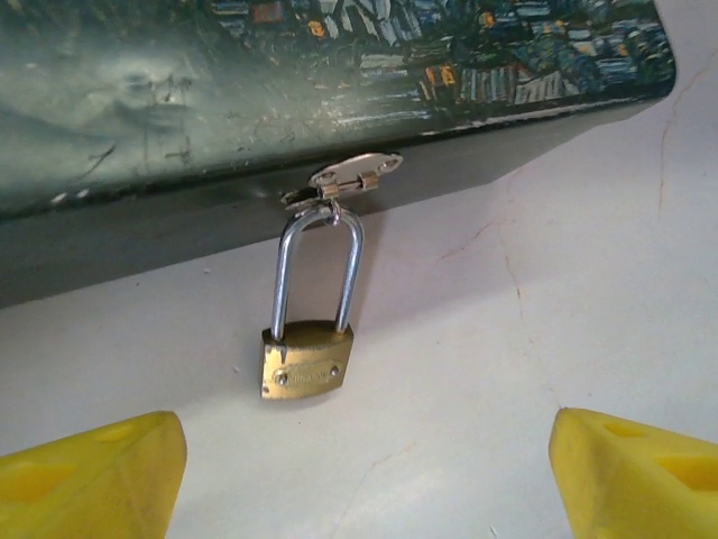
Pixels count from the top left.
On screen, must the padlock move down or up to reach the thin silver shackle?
Up
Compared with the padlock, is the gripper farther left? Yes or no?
No
